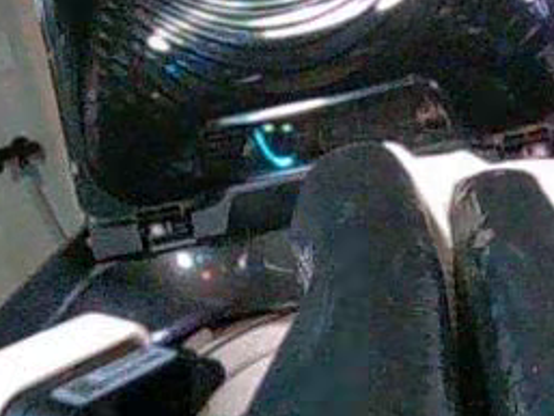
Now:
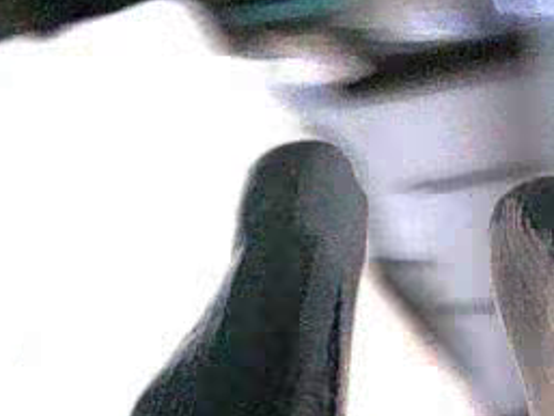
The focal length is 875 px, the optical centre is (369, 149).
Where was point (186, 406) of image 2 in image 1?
on the gripper
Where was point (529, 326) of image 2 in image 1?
on the gripper
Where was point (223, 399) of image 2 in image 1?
on the gripper
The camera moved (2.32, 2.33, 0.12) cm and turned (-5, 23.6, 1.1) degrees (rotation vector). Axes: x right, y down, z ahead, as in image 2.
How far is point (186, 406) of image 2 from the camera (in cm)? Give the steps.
Same point in image 1: it moves with the camera, so can't triangulate
Depth ~ 6.2 cm
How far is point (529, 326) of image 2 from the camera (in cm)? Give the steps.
Same point in image 1: it moves with the camera, so can't triangulate
Depth ~ 8.8 cm
